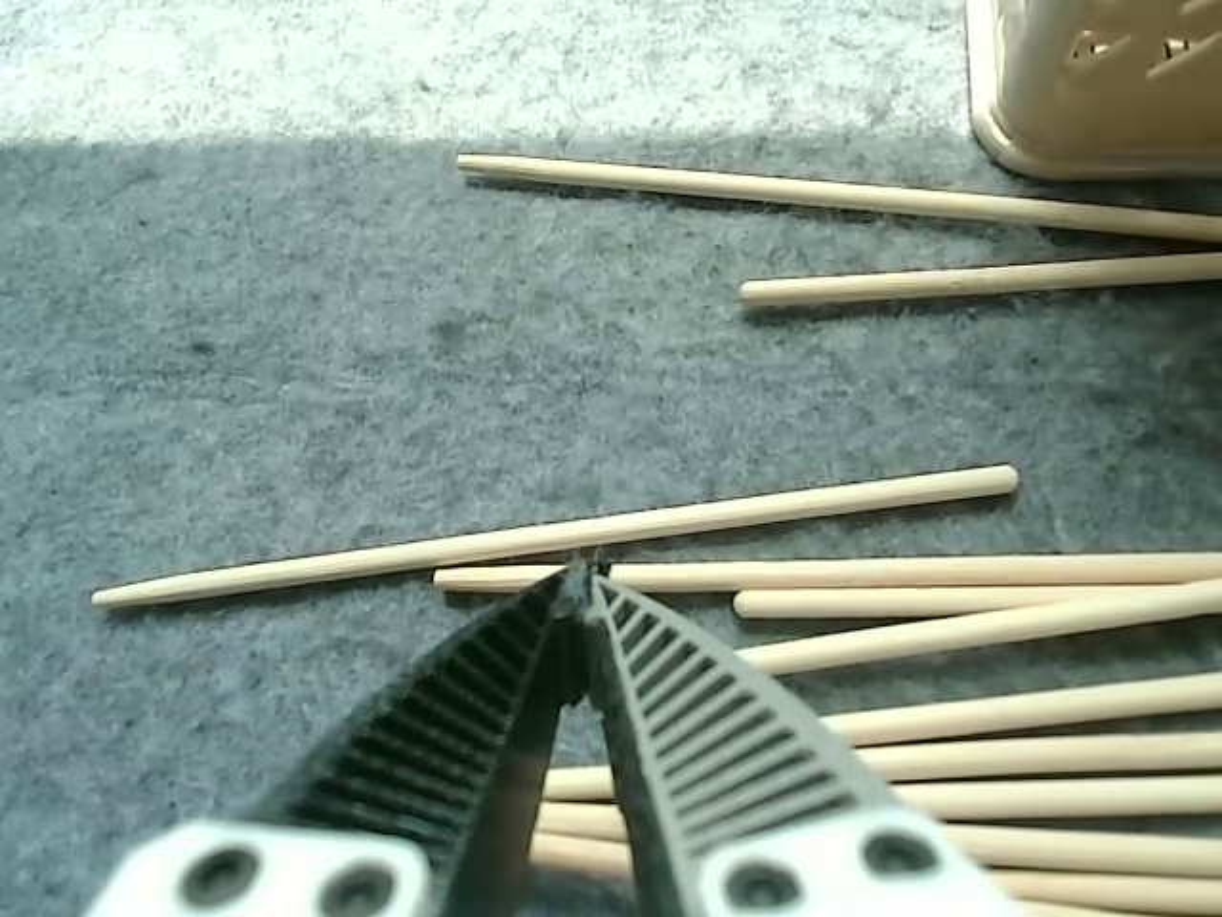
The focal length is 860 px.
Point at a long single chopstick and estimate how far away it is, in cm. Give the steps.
Position in the image: (556, 535)
Edge pixels: (91, 597), (1015, 477)
Size in pixels = √((1015 - 91)² + (597 - 477)²) = 932 px
Real size ≈ 19.2 cm
Depth = focal length · real size / size in pixels = 860 · 19.2 / 932 = 17.7 cm
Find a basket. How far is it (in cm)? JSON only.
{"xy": [1106, 86], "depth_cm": 17.6}
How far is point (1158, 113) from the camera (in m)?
0.18
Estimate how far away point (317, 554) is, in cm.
18.6
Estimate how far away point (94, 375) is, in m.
0.21
